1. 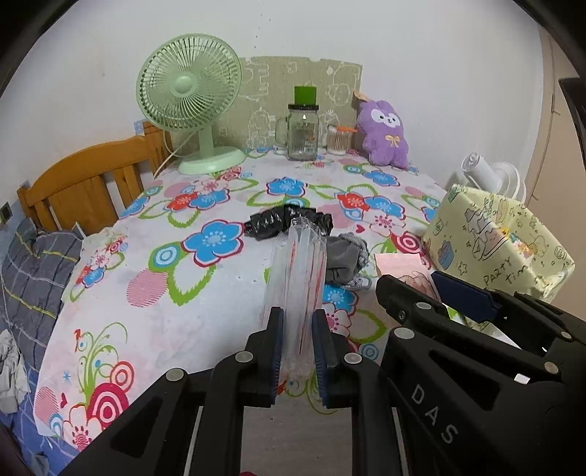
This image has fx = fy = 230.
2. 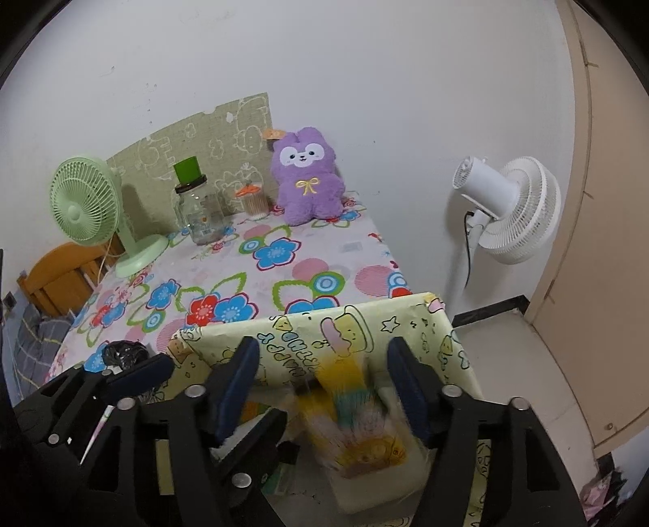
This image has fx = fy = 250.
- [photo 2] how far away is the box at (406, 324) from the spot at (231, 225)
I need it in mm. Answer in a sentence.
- distance from the spot at (231, 225) to the box at (406, 324) is roughly 491 mm
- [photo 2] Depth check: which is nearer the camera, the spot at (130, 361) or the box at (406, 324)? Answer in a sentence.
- Measured from the camera, the closer of the spot at (130, 361) and the box at (406, 324) is the box at (406, 324).
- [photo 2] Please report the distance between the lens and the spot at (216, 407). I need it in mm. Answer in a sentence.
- The estimated depth of the spot at (216, 407) from the camera is 67 mm.
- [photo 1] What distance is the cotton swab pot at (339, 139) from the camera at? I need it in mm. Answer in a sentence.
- The cotton swab pot at (339, 139) sits 536 mm from the camera.
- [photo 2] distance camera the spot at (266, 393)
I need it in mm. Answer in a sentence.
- The distance from the camera to the spot at (266, 393) is 197 mm.
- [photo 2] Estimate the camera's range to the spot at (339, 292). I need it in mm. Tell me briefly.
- The spot at (339, 292) is at a depth of 319 mm.
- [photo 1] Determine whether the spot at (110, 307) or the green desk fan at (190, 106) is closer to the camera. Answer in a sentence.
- Looking at the spot at (110, 307) and the green desk fan at (190, 106), the camera sits closer to the spot at (110, 307).
